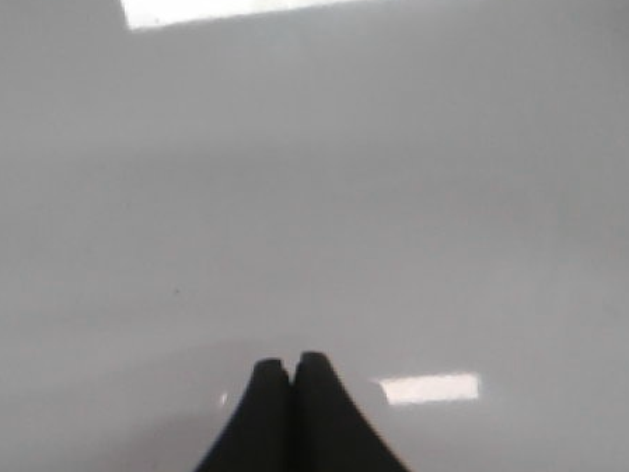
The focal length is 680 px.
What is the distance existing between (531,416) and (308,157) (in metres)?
0.086

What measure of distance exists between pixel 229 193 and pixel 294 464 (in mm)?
95

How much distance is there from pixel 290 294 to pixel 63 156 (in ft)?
0.230

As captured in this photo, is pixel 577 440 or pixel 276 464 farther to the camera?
pixel 577 440

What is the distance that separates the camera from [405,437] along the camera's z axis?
0.172 meters

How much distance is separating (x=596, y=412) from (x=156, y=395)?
110mm

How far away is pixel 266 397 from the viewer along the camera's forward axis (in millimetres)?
99

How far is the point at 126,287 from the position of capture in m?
0.178

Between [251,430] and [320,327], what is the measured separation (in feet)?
0.280

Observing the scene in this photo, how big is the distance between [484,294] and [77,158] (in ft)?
0.364

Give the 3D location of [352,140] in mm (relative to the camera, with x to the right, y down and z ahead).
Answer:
(10, -25, 180)

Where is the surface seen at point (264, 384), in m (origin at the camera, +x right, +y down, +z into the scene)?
(-0.008, 0.022, 0.104)

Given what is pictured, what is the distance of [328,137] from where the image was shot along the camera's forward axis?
180mm

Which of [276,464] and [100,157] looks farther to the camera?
[100,157]

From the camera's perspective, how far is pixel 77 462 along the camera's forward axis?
17.4cm

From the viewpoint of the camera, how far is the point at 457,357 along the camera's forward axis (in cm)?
17.4

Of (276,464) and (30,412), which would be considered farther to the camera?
(30,412)

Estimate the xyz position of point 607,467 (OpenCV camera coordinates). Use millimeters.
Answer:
(71, 56, 171)

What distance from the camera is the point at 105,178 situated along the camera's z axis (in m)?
0.179

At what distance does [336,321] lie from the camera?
174 millimetres

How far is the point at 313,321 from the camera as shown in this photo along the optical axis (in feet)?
0.571
